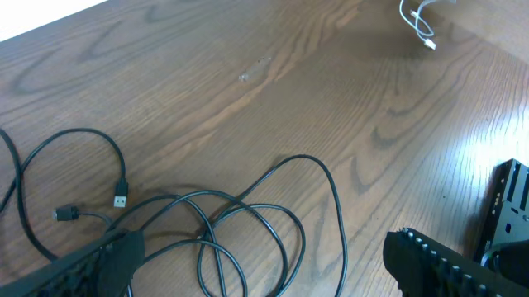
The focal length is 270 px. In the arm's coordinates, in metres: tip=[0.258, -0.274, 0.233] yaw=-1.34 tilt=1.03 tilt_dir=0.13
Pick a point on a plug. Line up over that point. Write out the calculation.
Plug: at (121, 186)
Going straight down, the gripper lands at: (228, 293)
Gap right in the image ≈ -0.139 m
Gap up in the image ≈ 0.111 m
Image right, in the arm's axes = (cos(yaw), sin(yaw)) = (cos(-1.34), sin(-1.34)) = (0.229, -0.973)
Image up, in the arm's axes = (-sin(yaw), cos(yaw)) = (0.973, 0.229)
Move = gap right * image right + gap up * image up = -0.139 * (0.229, -0.973) + 0.111 * (0.973, 0.229) = (0.076, 0.161) m
Target = tip + move = (0.258, -0.274) + (0.076, 0.161) = (0.334, -0.113) m
Length of the move = sqrt(0.076^2 + 0.161^2) = 0.178 m
Lined up to begin with (within 0.02 m)? 0.178 >= 0.02, so no
